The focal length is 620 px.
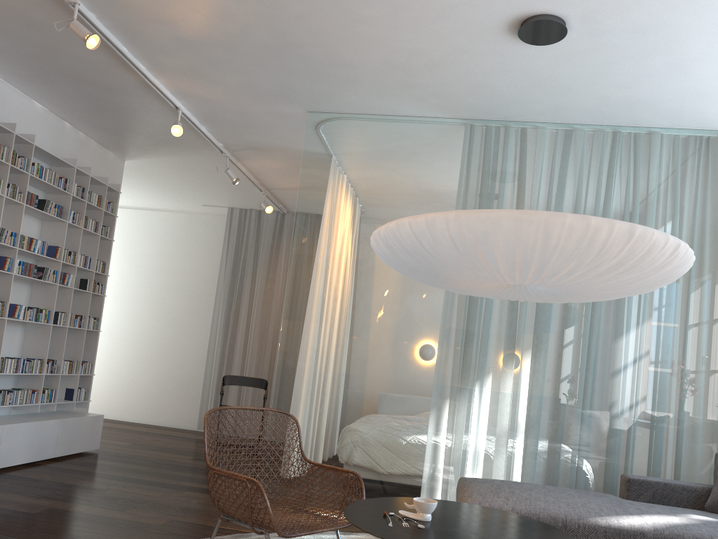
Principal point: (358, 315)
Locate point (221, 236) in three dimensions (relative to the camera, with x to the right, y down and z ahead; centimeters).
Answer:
(-176, -102, 798)

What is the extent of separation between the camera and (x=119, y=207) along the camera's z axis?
824cm

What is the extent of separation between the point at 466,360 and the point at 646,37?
2.10m

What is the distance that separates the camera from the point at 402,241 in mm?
2658

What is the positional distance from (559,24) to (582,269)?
1345mm

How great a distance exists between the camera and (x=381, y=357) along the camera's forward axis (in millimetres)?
4207

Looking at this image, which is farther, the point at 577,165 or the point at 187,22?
the point at 577,165

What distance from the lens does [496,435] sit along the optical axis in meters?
4.04

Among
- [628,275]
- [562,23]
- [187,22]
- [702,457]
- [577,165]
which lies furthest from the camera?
[577,165]

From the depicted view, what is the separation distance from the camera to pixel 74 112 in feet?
16.4

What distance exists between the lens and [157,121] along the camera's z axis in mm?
4987

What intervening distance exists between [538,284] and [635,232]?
19.7 inches

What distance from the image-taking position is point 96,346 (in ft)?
18.4

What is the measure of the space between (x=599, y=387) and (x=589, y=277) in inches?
65.9

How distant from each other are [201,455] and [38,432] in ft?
5.28

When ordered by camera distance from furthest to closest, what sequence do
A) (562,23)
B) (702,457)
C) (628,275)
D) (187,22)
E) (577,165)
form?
(577,165)
(702,457)
(187,22)
(562,23)
(628,275)

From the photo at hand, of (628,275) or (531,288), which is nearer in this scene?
(628,275)

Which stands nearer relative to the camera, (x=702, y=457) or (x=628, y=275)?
(x=628, y=275)

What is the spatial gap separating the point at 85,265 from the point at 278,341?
2.54m

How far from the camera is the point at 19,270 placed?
4571mm

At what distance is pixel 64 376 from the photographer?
17.8 feet

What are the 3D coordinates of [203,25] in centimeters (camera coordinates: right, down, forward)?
(-86, -161, 345)

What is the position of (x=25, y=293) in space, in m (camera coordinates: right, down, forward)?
(-2.67, -0.19, 4.96)
